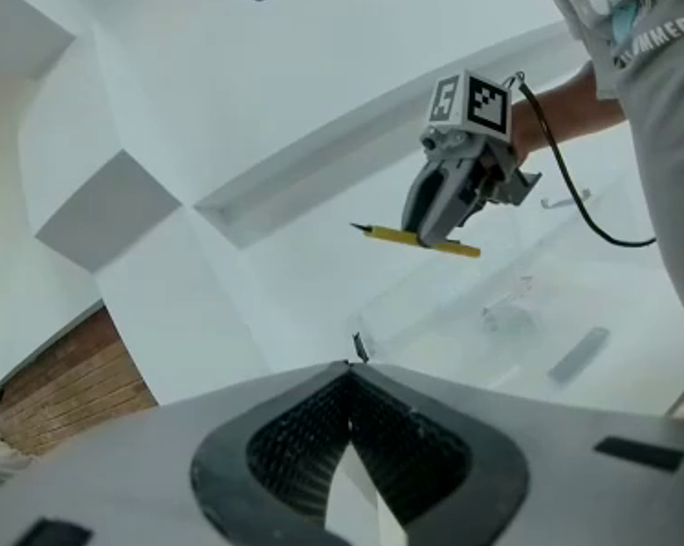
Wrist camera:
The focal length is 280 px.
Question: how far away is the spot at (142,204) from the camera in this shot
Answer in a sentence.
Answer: The range from the camera to the spot at (142,204) is 55.6 centimeters.

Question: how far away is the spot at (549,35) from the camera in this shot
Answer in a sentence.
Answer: The range from the camera to the spot at (549,35) is 51.9 centimeters.

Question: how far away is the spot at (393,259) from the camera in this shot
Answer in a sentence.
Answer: The range from the camera to the spot at (393,259) is 70.1 centimeters.

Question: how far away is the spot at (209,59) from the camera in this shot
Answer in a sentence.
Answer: The range from the camera to the spot at (209,59) is 50.5 centimeters.

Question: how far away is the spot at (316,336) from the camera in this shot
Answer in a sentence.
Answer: The range from the camera to the spot at (316,336) is 74.1 centimeters.

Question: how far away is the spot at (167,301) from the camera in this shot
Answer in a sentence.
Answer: The range from the camera to the spot at (167,301) is 64.4 centimeters.

